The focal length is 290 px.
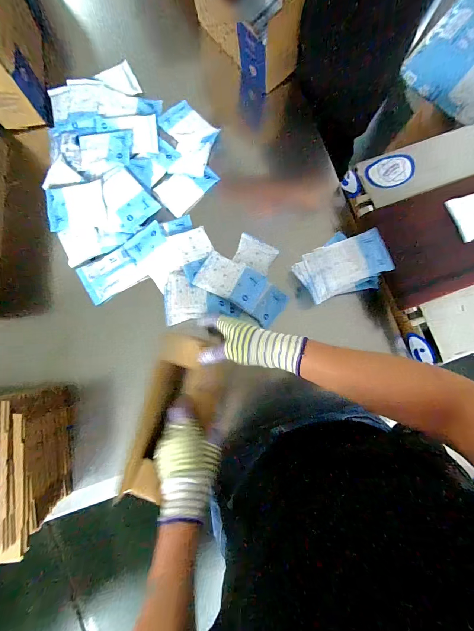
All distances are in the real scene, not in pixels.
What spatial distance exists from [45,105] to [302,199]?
2.342ft

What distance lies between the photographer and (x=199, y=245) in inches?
25.04

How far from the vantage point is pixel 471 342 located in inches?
21.70

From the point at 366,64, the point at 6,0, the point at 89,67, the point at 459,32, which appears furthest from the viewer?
the point at 459,32

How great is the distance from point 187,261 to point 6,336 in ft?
1.82

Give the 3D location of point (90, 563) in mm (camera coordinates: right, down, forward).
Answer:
(-841, 1425, 1672)

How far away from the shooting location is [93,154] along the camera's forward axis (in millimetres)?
651

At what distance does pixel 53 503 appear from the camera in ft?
1.80

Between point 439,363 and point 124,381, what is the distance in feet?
2.93

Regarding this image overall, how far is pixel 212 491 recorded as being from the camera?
0.39m

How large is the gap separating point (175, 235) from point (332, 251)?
0.33 m

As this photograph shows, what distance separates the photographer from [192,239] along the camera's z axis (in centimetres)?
63.6

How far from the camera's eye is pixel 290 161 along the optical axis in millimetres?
890

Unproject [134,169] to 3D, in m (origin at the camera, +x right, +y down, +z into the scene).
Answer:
(-0.231, -0.330, 0.658)

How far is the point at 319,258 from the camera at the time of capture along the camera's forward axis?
1.801ft

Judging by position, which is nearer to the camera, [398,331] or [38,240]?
[398,331]

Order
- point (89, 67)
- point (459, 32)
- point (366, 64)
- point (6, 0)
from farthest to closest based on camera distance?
point (459, 32), point (89, 67), point (366, 64), point (6, 0)

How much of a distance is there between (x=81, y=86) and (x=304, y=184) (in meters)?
0.63

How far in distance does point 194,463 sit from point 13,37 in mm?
900

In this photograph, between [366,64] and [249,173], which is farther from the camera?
[249,173]

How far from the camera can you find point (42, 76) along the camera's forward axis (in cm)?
70.8

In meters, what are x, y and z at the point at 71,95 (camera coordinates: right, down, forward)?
(-0.396, -0.528, 0.698)

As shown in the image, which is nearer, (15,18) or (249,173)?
(15,18)
